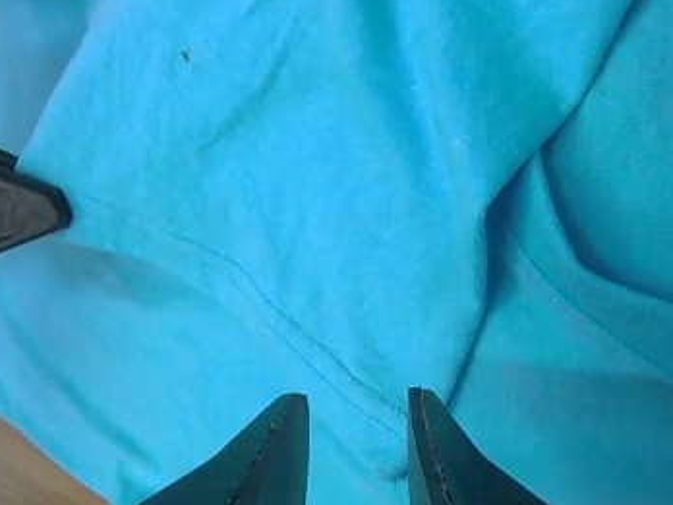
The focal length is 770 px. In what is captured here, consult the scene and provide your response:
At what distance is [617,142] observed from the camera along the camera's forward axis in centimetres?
14.7

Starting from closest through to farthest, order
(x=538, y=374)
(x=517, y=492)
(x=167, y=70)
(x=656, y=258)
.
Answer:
(x=517, y=492)
(x=656, y=258)
(x=538, y=374)
(x=167, y=70)

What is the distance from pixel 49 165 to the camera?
265 millimetres

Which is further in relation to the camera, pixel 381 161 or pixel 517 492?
pixel 381 161

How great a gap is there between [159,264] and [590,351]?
157 millimetres

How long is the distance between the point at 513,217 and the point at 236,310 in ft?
0.370

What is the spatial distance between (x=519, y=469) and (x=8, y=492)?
1.307ft

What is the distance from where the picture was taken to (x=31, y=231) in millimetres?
266

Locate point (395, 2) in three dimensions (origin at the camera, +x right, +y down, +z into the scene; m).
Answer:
(0.014, -0.056, 0.176)

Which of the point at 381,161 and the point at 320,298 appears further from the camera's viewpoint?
the point at 320,298

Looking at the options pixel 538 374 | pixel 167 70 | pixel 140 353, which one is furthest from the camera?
pixel 140 353

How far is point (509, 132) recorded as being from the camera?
158 millimetres

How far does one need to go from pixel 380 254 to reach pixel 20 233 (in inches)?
5.49

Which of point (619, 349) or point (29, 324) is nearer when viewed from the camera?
point (619, 349)

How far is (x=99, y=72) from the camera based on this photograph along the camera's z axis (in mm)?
250

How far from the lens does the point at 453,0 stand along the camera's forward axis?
0.164 m

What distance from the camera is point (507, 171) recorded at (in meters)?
0.159

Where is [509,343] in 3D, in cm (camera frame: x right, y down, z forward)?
(4.0, 2.1, 17.2)

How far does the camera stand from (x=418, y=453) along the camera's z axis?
0.109 m

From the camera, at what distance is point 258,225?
0.750ft

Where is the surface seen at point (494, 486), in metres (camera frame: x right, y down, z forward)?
(0.020, 0.029, 0.092)

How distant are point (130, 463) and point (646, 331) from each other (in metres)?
0.252

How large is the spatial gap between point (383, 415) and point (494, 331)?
0.042 metres
